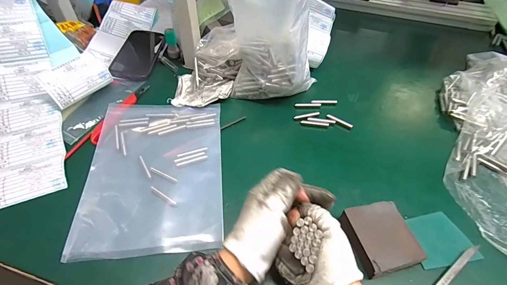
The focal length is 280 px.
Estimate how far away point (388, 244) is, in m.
0.336
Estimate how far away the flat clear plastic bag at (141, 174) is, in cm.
42.6
